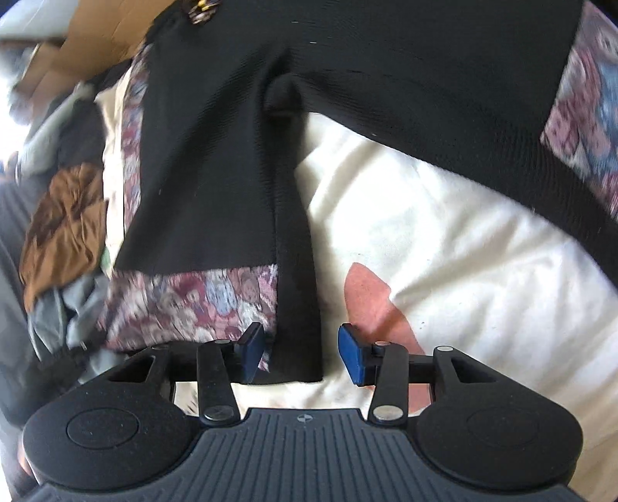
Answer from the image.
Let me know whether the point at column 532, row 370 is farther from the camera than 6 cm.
yep
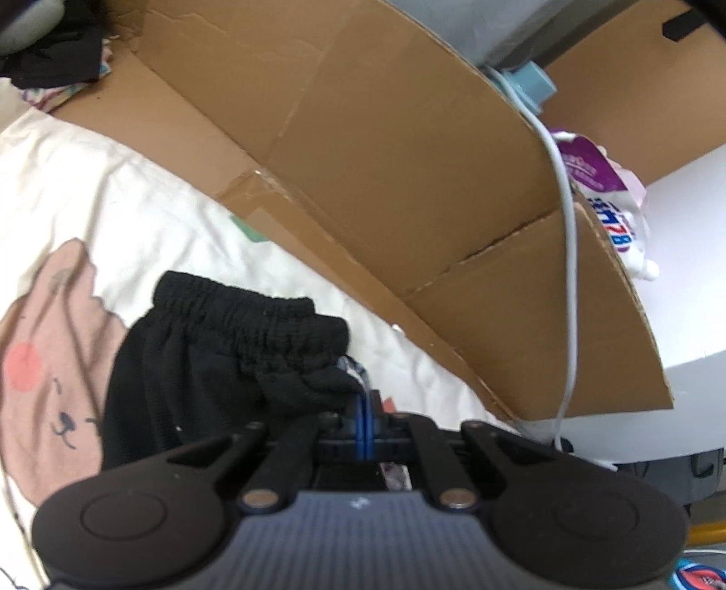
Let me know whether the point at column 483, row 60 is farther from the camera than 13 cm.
yep
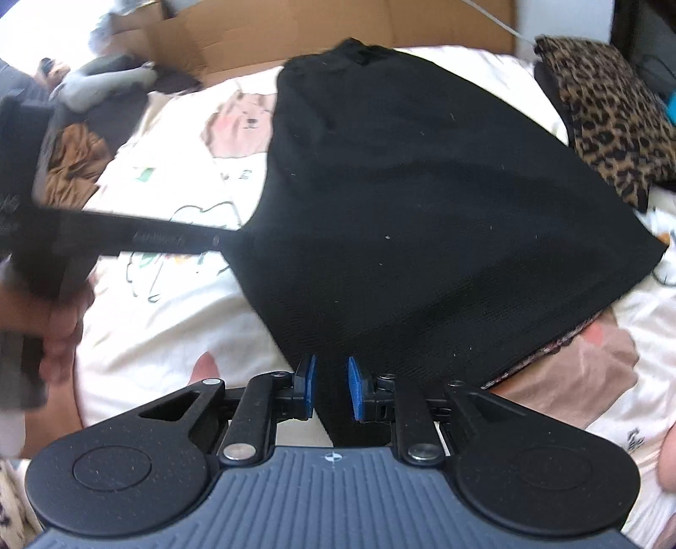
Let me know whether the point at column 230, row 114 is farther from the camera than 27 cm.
yep
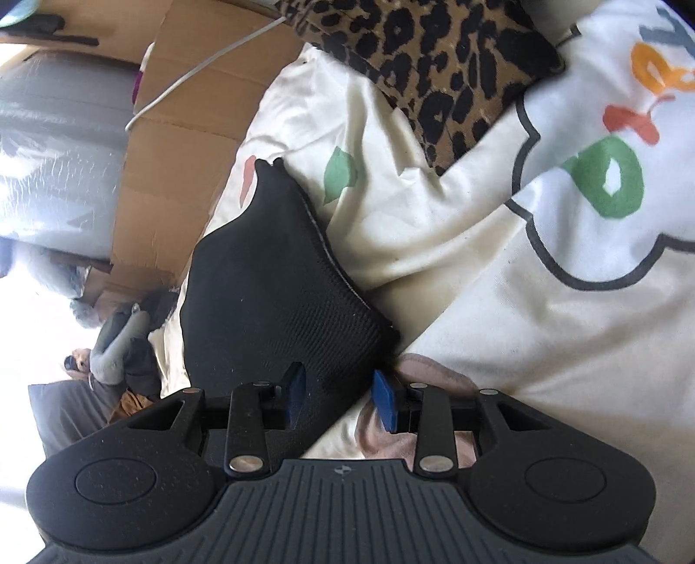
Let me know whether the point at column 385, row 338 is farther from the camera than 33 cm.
nope
